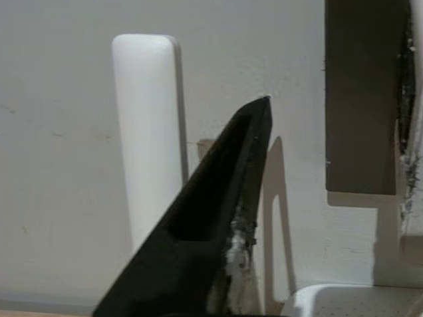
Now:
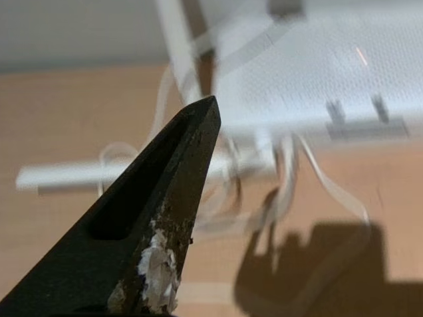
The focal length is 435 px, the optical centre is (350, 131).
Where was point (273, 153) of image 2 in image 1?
out of view
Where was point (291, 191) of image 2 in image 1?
out of view
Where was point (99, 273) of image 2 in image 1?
on the gripper
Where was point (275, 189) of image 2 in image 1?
out of view
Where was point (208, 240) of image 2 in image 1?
out of view
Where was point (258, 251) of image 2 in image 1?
out of view
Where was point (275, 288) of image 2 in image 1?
out of view
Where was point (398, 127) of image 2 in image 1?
out of view
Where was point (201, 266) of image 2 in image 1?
out of view
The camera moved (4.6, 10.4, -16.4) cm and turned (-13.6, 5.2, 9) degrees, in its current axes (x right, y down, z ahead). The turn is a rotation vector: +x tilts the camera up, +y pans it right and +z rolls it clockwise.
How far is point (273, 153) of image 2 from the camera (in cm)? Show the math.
Match in image 1: out of view, so can't triangulate
Depth ≈ 33.4 cm
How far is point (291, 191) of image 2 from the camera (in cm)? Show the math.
Match in image 1: out of view, so can't triangulate
Depth ≈ 34.8 cm
